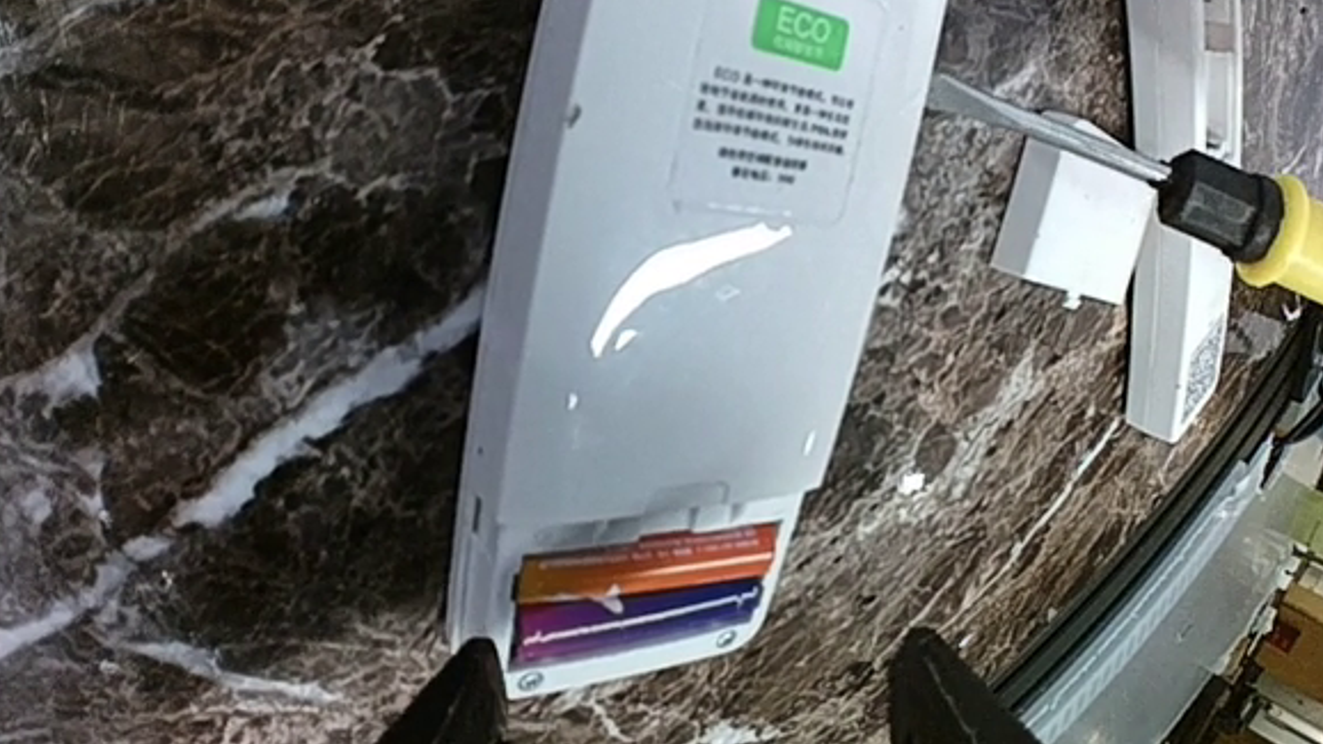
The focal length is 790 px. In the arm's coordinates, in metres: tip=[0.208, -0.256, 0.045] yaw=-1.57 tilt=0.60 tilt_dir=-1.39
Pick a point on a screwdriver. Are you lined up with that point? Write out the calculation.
Screwdriver: at (1209, 198)
Where the gripper would land if lowered straight down: (634, 600)
Offset right in the picture ≈ 0.082 m
Offset up in the picture ≈ 0.055 m
Picture right, in the arm's axes = (cos(yaw), sin(yaw)) = (cos(-1.57), sin(-1.57)) = (0.001, -1.000)
Picture up, in the arm's axes = (-sin(yaw), cos(yaw)) = (1.000, 0.001)
Move = offset right · picture right + offset up · picture up = 0.082 · (0.001, -1.000) + 0.055 · (1.000, 0.001) = (0.055, -0.082) m
New position = tip + move = (0.208, -0.256) + (0.055, -0.082) = (0.263, -0.338) m
Length of the move = √(0.055² + (-0.082)²) = 0.099 m
Lined up (within 0.02 m)? 0.099 ≥ 0.02, so no
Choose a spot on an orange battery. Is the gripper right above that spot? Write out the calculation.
Orange battery: at (674, 562)
Where the gripper would land if lowered straight down: (634, 600)
Offset right in the picture ≈ 0.007 m
Offset up in the picture ≈ 0.004 m
Picture right, in the arm's axes = (cos(yaw), sin(yaw)) = (cos(-1.57), sin(-1.57)) = (0.001, -1.000)
Picture up, in the arm's axes = (-sin(yaw), cos(yaw)) = (1.000, 0.001)
Move = offset right · picture right + offset up · picture up = 0.007 · (0.001, -1.000) + 0.004 · (1.000, 0.001) = (0.004, -0.007) m
New position = tip + move = (0.208, -0.256) + (0.004, -0.007) = (0.212, -0.263) m
Length of the move = √(0.004² + (-0.007)²) = 0.008 m
Lined up (within 0.02 m)? 0.008 < 0.02, so yes
